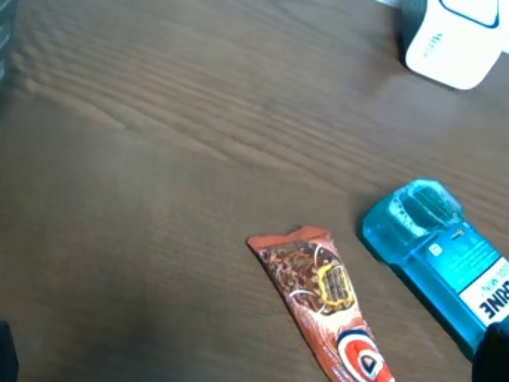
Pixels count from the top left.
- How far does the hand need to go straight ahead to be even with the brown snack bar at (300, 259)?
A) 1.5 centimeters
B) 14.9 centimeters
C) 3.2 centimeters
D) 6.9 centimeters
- B) 14.9 centimeters
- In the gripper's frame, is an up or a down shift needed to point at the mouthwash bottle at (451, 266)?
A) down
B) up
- A) down
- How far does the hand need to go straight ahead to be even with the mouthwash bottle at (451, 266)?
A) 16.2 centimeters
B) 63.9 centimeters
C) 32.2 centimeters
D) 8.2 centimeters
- A) 16.2 centimeters
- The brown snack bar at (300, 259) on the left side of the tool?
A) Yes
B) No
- B) No
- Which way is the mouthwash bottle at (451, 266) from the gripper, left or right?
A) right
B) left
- A) right
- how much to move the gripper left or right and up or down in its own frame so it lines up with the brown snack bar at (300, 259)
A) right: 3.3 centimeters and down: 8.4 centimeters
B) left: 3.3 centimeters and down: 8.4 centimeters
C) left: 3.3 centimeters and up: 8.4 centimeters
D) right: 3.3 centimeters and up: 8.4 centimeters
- A) right: 3.3 centimeters and down: 8.4 centimeters
